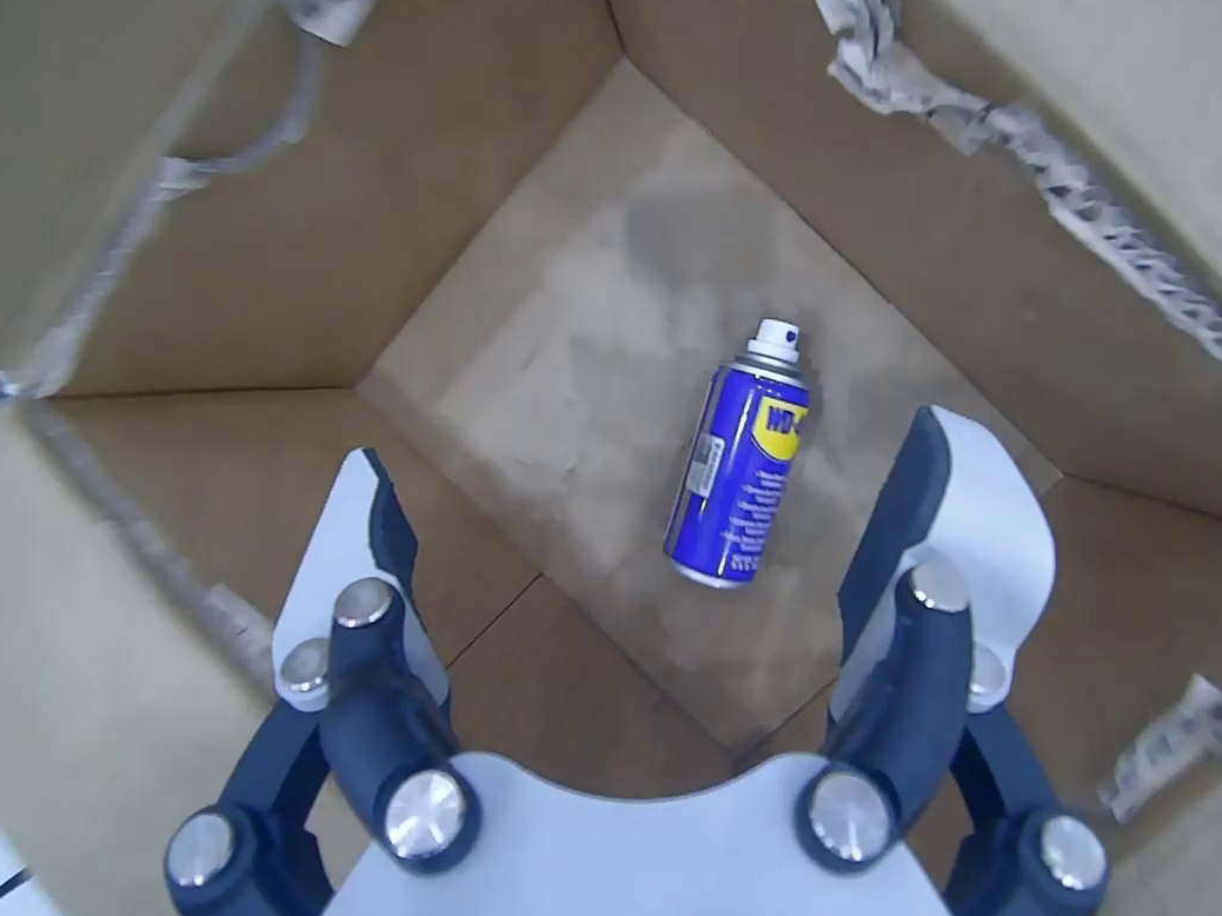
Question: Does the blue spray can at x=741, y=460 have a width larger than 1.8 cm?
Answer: yes

